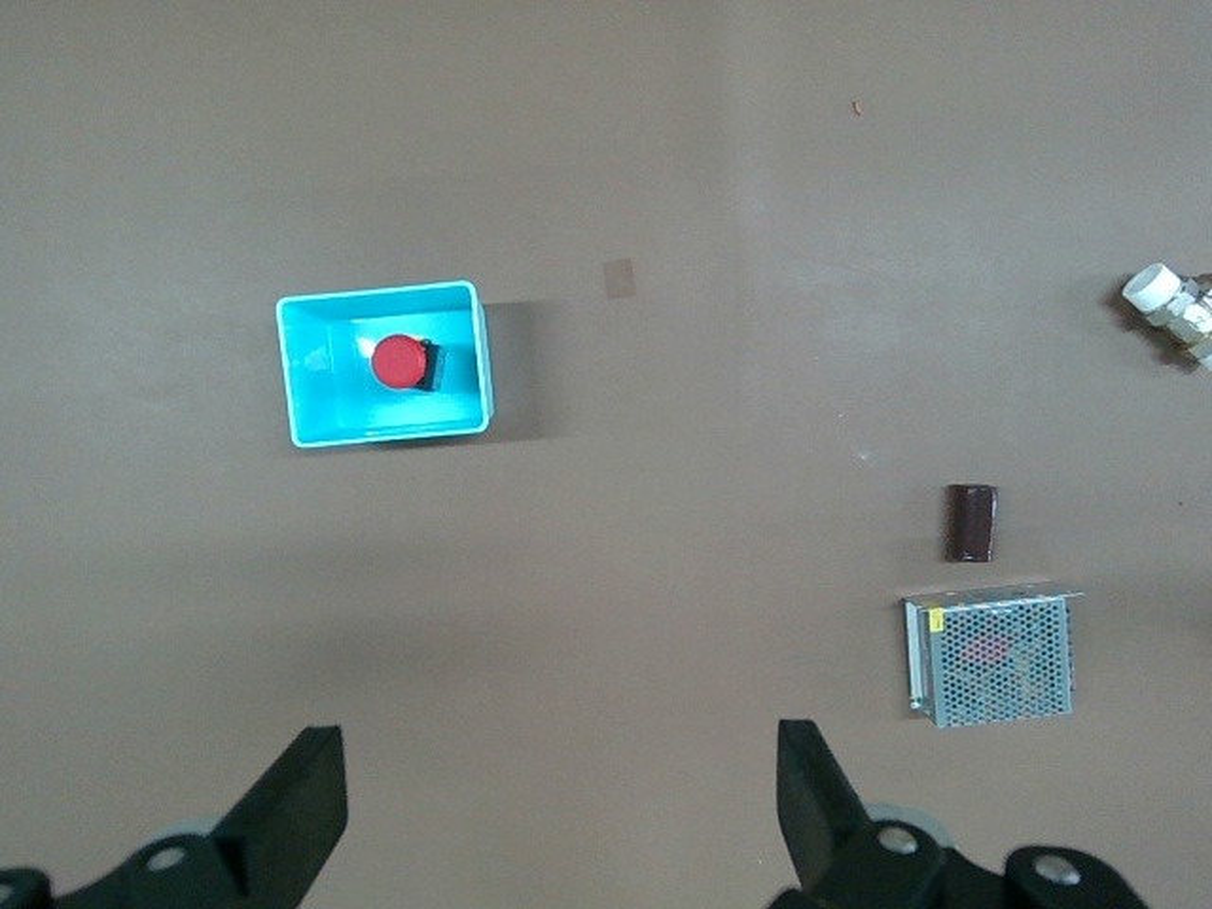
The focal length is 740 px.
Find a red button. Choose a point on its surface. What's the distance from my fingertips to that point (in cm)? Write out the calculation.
Where the fingertips would meet: pixel (565, 740), depth ≈ 16.4 cm
Red button: pixel (398, 360), depth ≈ 51.5 cm
Ahead = object depth − fingertip depth = 51.5 − 16.4 = 35.1 cm
Right of the fingertips ≈ -14.0 cm
Down from the fingertips ≈ -13.4 cm
Total distance = √(ahead² + right² + down²) = √(35.1² + (-14.0)² + (-13.4)²) = 40.1 cm
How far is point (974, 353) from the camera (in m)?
0.591
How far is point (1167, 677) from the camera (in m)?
0.614
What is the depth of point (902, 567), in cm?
60.6
